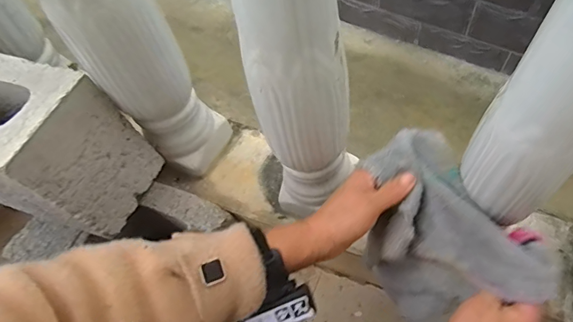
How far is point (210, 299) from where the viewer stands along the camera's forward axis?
382 mm

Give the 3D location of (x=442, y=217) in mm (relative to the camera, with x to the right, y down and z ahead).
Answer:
(156, 56, 412)

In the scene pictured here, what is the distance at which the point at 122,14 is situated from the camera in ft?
1.433

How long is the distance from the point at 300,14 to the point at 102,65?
254 mm

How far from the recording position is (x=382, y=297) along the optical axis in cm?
71.9

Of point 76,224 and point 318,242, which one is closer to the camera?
point 318,242

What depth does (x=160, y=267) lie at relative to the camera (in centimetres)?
37.4

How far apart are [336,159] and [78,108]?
281 millimetres

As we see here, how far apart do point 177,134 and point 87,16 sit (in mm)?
216

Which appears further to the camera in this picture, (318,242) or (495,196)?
(318,242)

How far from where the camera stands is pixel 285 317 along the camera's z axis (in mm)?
424

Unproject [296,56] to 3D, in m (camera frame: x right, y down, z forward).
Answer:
(0.009, -0.082, 0.336)

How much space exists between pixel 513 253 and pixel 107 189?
1.530ft

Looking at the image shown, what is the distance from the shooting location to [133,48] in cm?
46.5

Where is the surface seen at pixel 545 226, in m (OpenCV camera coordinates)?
(0.381, 0.099, 0.582)

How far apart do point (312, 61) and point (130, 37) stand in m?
0.211

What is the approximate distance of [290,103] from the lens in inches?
15.13

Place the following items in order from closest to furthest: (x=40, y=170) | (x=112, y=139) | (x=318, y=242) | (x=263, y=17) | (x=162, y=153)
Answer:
(x=263, y=17) < (x=318, y=242) < (x=40, y=170) < (x=112, y=139) < (x=162, y=153)

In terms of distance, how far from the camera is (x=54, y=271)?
36.1cm

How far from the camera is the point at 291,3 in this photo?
11.54 inches

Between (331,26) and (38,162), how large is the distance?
1.077 ft

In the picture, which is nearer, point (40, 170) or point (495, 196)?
point (495, 196)

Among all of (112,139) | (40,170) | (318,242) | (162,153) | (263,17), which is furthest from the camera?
(162,153)
